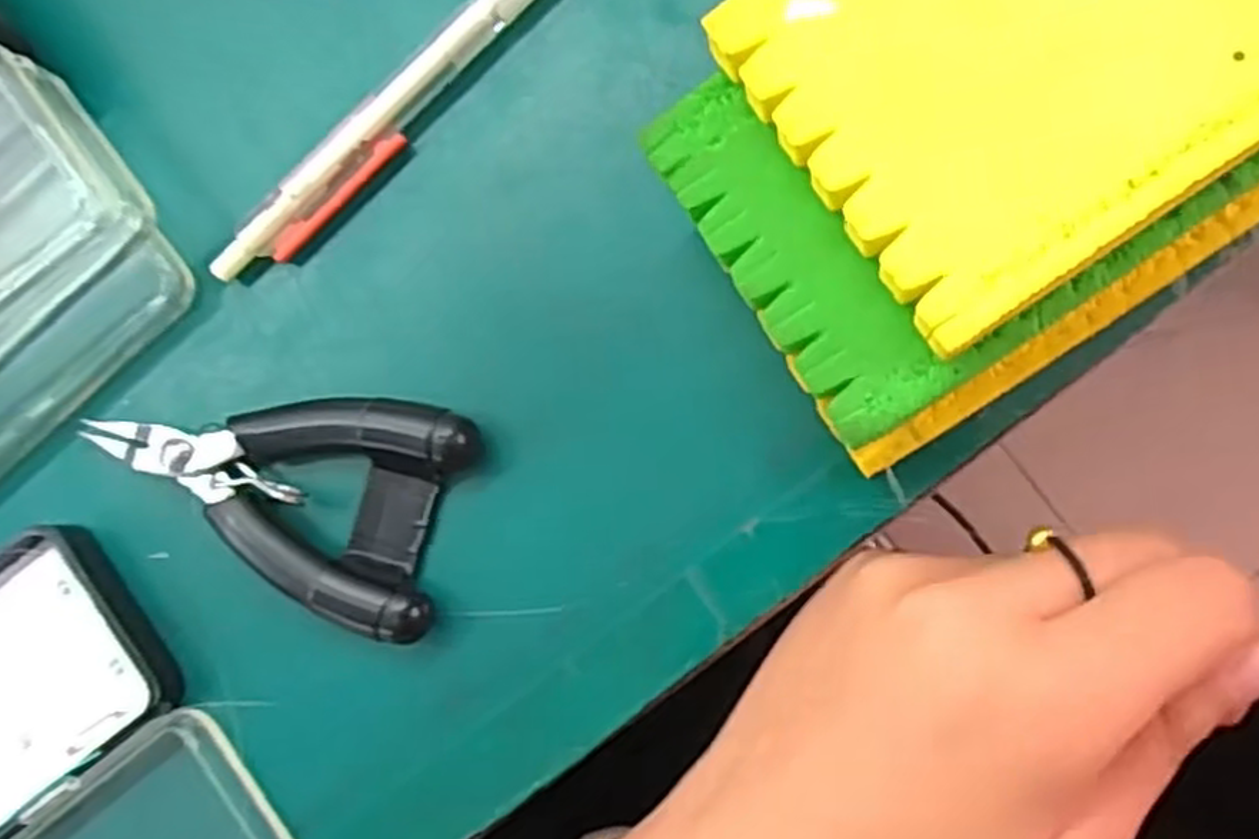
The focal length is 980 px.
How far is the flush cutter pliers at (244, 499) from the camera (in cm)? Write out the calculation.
Edges: (80, 430), (430, 532)
Physical size across the view ≈ 8.6 cm
Size in the image = sqrt((430 - 80)^2 + (532 - 430)^2) = 365 px
Depth = focal length * physical size / size in the image = 980 * 8.6 / 365 = 23.1 cm
